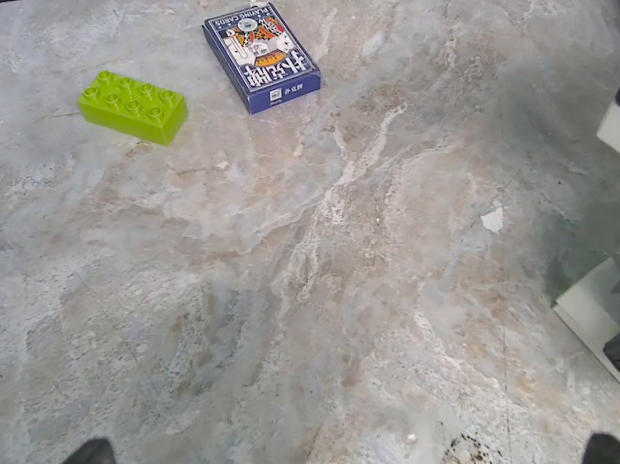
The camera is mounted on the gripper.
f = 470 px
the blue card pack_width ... 6 cm
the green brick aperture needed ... 4 cm
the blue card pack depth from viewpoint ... 35 cm
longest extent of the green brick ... 7 cm
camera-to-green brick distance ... 32 cm
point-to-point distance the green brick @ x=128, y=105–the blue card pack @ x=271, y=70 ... 10 cm
